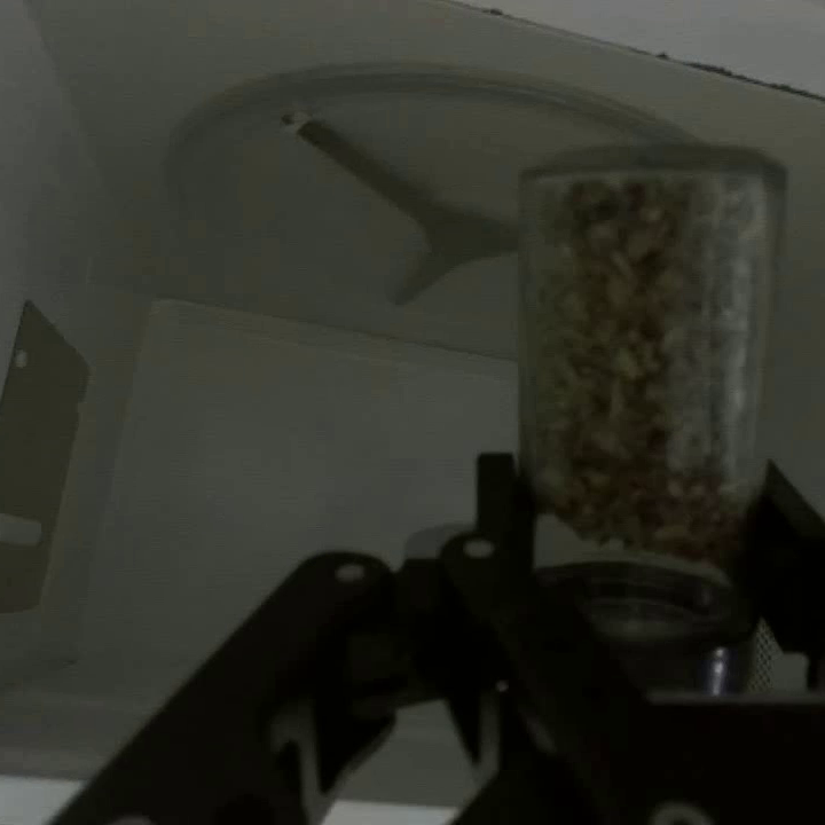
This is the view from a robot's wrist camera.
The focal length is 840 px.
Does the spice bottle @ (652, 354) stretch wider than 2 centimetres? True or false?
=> true
